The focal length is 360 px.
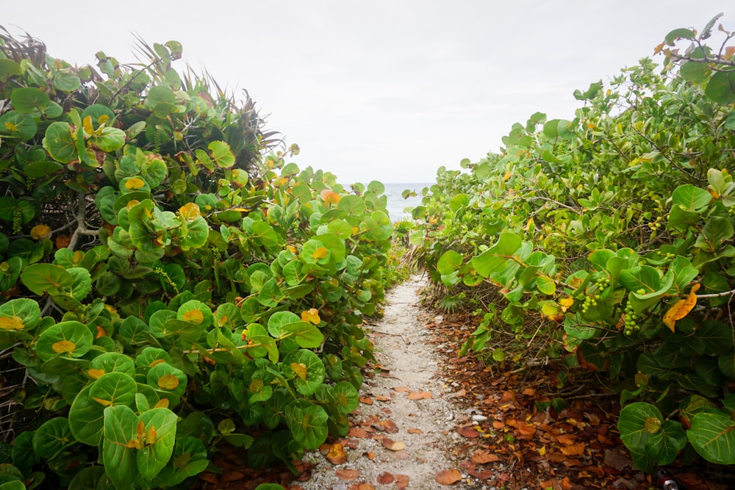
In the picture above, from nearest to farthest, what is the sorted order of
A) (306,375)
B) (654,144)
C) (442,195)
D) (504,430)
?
(306,375), (654,144), (504,430), (442,195)

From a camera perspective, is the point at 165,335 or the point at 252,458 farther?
the point at 252,458

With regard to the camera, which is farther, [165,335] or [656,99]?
[656,99]

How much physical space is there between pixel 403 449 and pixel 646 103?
2751 millimetres

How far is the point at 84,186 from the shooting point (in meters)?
1.45

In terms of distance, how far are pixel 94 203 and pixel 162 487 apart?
120 centimetres

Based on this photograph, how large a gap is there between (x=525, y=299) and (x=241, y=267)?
1832 millimetres

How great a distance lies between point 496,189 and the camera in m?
2.86

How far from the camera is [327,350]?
229 centimetres

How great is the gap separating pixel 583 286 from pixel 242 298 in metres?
1.38

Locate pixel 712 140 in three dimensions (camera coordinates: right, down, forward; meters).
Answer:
(1.58, -0.48, 1.63)

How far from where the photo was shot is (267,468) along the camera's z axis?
1661mm

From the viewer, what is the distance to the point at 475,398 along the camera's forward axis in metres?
2.42

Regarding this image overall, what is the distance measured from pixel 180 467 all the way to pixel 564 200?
8.51 feet

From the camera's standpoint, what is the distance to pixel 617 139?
209 centimetres

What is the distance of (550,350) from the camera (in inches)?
79.0

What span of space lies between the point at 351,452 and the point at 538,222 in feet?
7.15

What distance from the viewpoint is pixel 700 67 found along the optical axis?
124cm

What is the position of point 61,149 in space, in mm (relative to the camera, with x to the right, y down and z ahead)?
(-1068, -333, 1243)

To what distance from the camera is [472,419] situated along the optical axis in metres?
2.17

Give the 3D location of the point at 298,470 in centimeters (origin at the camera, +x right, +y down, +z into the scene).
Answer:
(-32, 106, 167)

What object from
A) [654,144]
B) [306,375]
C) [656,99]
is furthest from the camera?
[656,99]

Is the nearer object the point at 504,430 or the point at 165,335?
the point at 165,335
